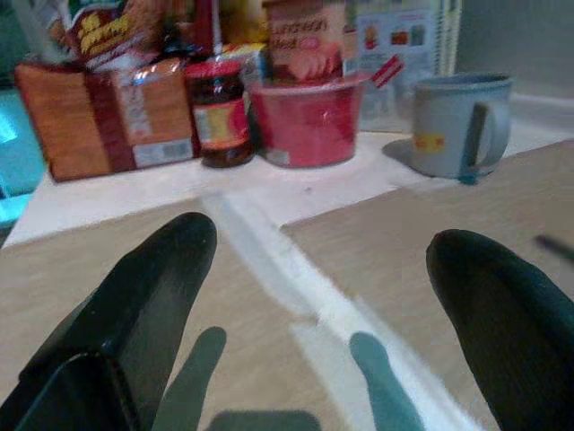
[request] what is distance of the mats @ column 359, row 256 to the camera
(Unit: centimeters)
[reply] around 23.4 centimetres
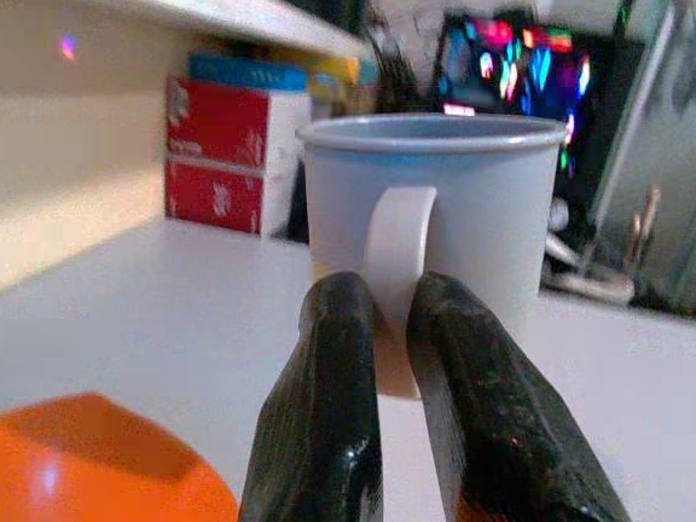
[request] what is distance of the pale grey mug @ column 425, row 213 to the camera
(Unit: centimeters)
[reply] around 10.3 centimetres
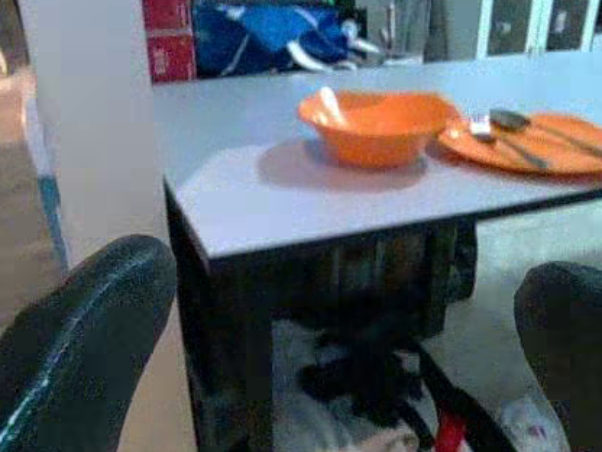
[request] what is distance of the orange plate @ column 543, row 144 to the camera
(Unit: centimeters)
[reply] around 68.3 centimetres
